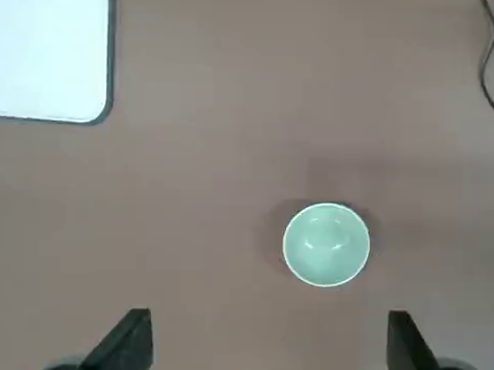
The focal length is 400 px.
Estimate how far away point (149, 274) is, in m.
0.622
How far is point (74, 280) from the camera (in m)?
0.625
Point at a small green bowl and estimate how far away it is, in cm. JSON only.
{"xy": [327, 236], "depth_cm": 59.1}
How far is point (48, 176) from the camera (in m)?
0.601
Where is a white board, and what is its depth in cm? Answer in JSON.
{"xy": [35, 0], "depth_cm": 55.8}
